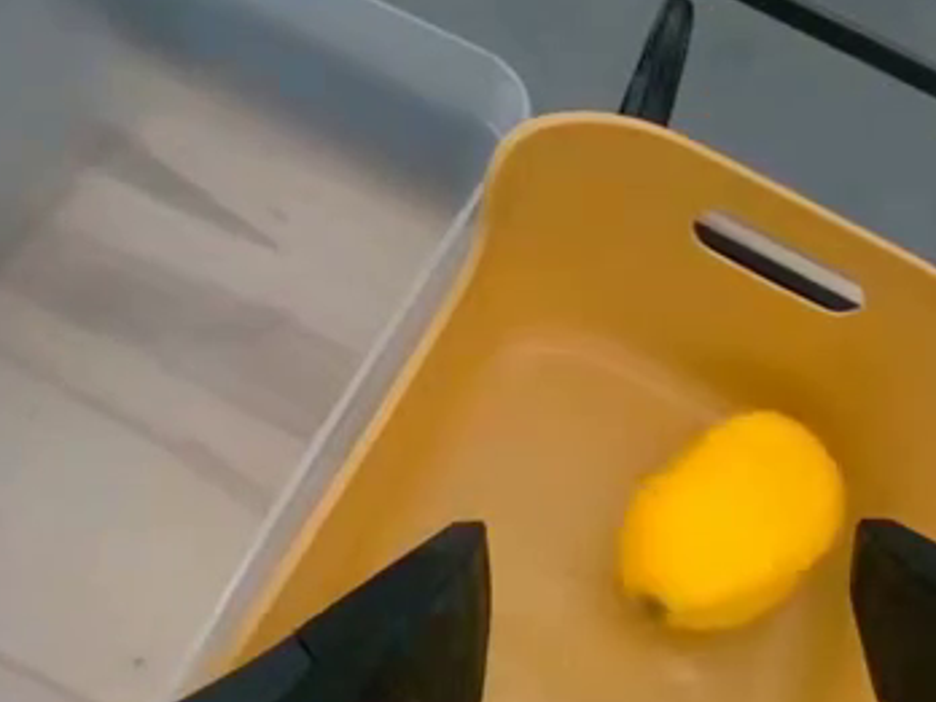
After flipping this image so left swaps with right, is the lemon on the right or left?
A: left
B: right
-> A
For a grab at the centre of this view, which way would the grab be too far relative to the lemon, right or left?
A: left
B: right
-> A
